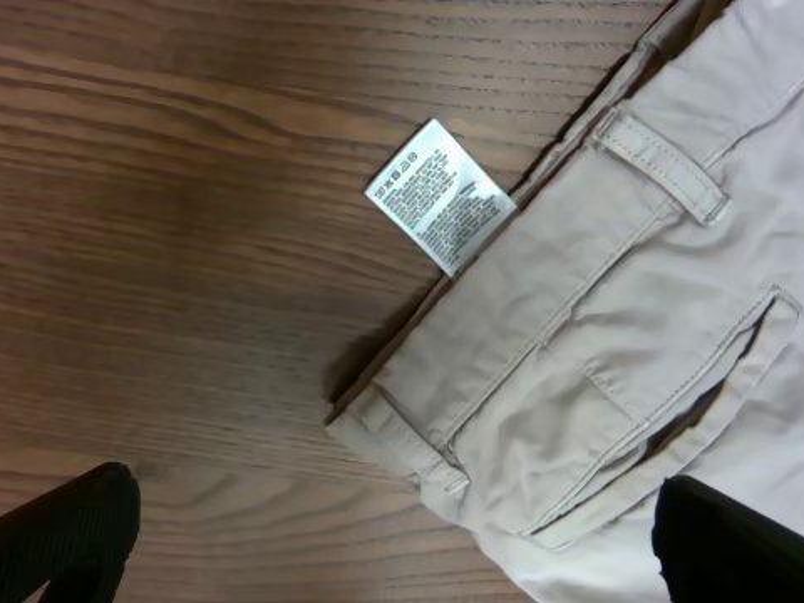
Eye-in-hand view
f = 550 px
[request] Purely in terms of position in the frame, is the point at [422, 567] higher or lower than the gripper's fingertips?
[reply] Lower
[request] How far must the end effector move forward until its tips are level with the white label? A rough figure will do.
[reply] 129 mm
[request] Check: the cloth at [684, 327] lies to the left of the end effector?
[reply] No
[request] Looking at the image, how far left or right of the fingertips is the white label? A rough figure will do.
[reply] Right: 13 mm
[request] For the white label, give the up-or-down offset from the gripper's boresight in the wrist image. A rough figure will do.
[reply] Up: 20 mm
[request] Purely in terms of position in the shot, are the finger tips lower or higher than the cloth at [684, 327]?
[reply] Lower
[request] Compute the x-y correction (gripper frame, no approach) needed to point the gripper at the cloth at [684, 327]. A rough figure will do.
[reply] Right: 118 mm and down: 36 mm
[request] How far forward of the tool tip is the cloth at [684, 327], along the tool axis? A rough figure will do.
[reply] 128 mm
